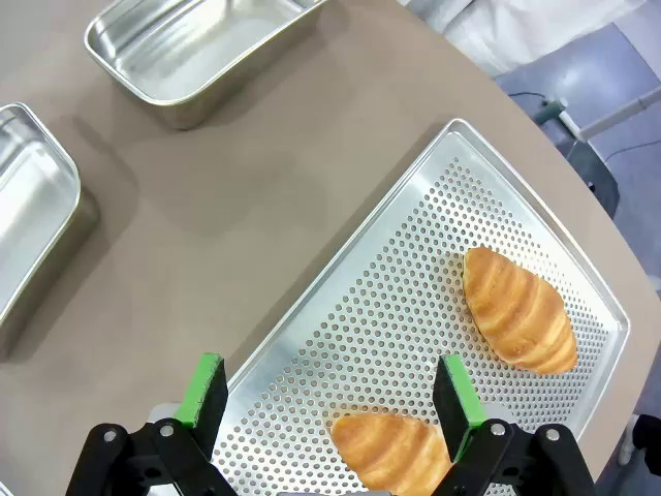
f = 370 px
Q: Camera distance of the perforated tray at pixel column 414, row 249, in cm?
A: 28.4cm.
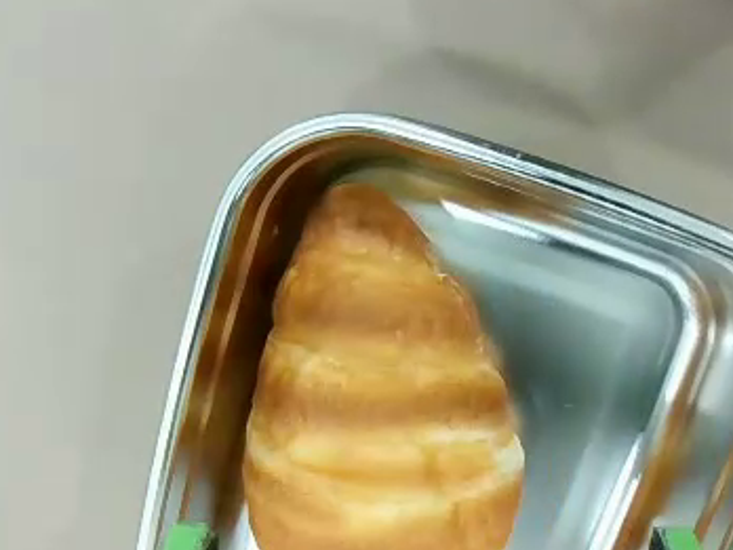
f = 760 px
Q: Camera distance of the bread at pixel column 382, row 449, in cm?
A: 16.8cm.
